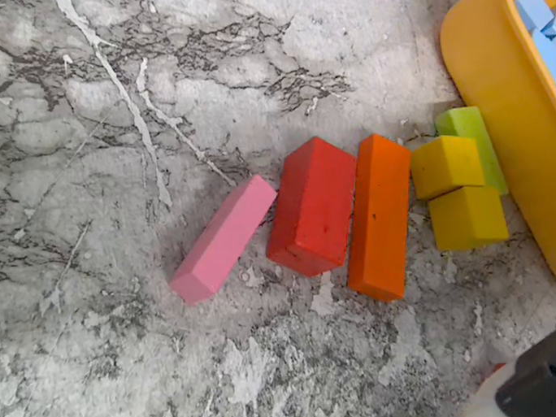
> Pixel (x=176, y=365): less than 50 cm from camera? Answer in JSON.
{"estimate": true}
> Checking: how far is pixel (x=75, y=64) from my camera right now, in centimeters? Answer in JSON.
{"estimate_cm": 25}
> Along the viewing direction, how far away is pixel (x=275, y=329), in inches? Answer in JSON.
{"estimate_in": 11}
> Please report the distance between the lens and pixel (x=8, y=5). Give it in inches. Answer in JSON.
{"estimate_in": 9}
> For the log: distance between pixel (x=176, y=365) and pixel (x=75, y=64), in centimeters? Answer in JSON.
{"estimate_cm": 14}
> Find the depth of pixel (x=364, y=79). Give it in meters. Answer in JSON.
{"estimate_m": 0.36}
